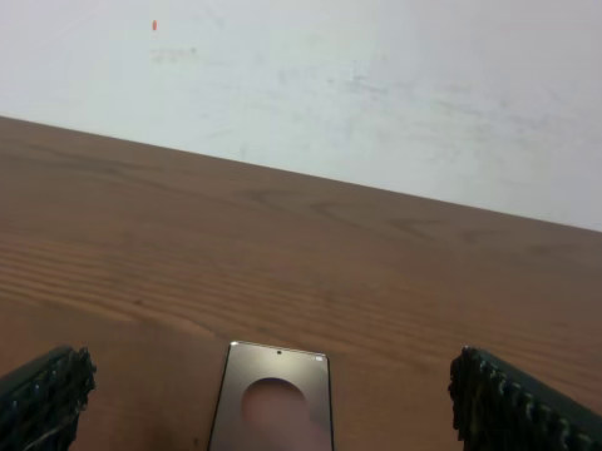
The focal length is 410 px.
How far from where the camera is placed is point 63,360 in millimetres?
89

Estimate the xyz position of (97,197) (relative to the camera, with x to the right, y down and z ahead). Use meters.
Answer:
(-0.230, -0.032, 0.443)

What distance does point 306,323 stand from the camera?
0.350 m

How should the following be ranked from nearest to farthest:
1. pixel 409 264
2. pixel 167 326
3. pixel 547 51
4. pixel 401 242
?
pixel 167 326, pixel 409 264, pixel 401 242, pixel 547 51

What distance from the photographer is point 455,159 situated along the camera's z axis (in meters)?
0.605

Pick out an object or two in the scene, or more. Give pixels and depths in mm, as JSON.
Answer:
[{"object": "white wall", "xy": [370, 87], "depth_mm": 553}, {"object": "phone", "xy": [274, 395], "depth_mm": 278}]

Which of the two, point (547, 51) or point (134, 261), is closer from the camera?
point (134, 261)

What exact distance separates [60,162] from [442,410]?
1.640 feet

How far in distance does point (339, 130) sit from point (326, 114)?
2.9 centimetres

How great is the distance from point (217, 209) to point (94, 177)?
0.519ft

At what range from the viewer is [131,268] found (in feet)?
1.174

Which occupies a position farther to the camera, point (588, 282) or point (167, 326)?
point (588, 282)

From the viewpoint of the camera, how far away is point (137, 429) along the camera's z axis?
0.786 feet

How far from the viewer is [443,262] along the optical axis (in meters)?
0.486

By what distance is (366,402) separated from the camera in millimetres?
296

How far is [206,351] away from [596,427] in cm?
27.0

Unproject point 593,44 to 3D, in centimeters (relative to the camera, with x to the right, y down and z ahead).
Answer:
(37.3, -23.2, 54.3)

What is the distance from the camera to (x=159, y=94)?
55.1 centimetres
